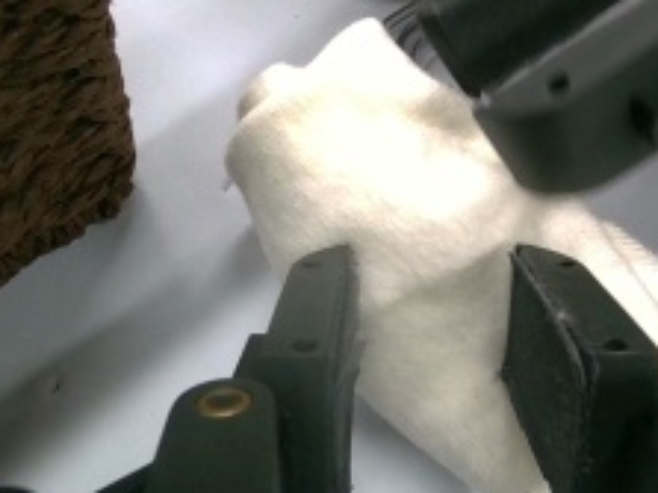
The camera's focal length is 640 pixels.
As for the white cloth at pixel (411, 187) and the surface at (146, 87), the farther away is the surface at (146, 87).
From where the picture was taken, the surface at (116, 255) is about 0.130 meters away.
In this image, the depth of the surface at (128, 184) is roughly 0.128 meters.
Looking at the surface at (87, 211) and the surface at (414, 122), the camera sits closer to the surface at (414, 122).
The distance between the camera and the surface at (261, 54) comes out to 0.161 meters.
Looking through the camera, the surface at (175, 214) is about 0.137 meters away.
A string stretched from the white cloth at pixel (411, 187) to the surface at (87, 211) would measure 0.066 meters.
